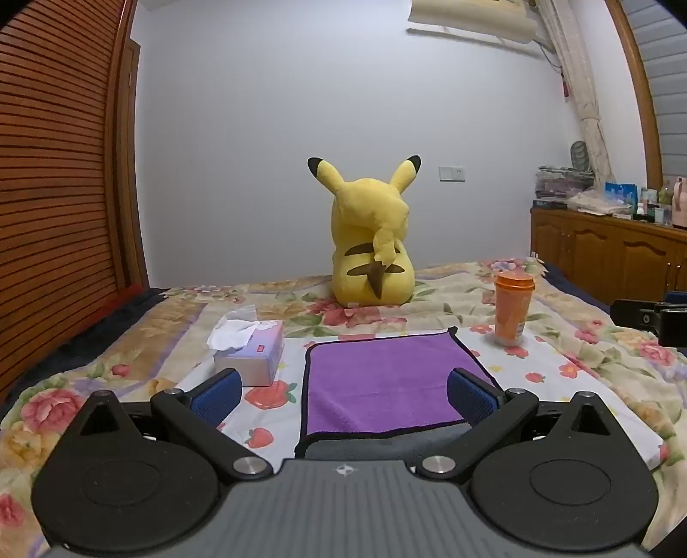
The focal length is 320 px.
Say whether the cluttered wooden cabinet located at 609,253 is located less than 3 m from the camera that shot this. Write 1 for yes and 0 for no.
1
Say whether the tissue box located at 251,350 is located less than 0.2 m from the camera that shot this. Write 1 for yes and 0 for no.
0
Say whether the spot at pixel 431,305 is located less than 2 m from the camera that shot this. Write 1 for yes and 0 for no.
1
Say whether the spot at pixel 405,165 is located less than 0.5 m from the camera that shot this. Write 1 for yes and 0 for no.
0
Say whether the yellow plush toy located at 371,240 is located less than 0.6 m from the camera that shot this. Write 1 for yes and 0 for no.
0
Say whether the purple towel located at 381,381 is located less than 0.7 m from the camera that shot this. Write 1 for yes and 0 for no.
1
